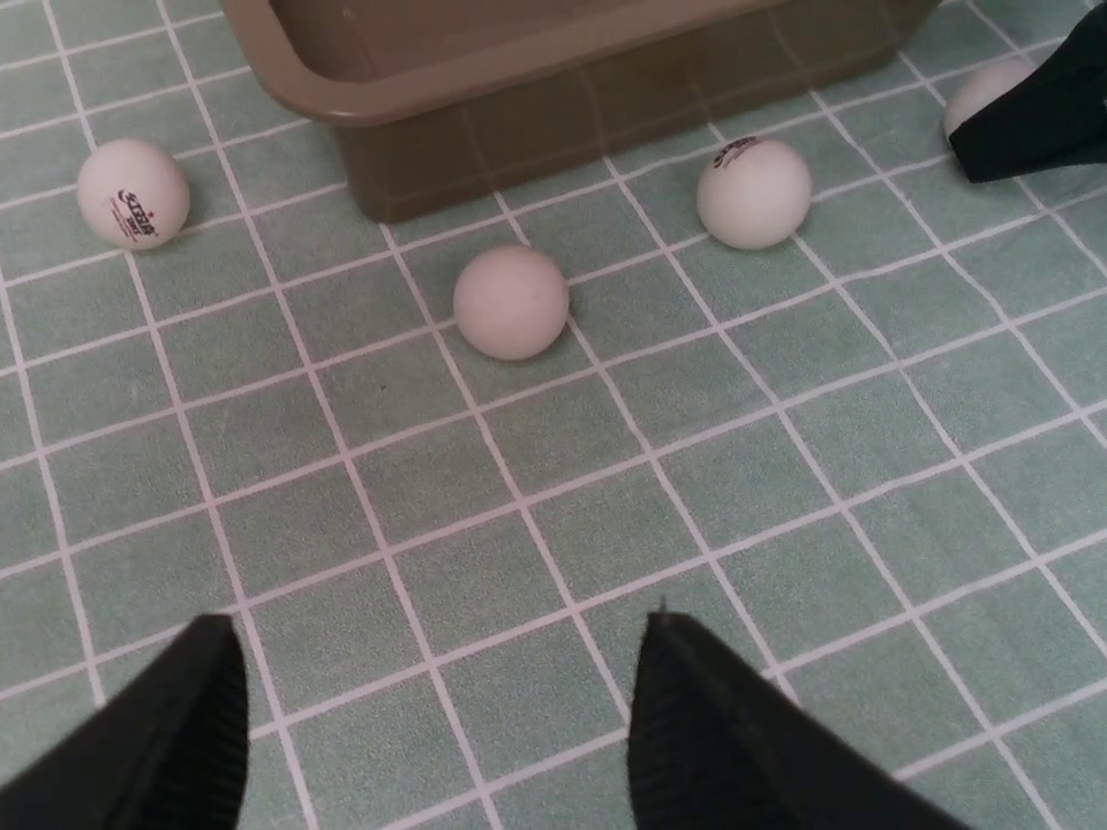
In the image, should the gridded cloth at (39, 442) move up or down to reach the plain ball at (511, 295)?
=> Up
As the image shows it, is the plain ball left or right of the gridded cloth at (39, 442)?
=> Right
Is the plain ball too wide to fit in a gripper that opens to 0.07m? True or false?
=> False
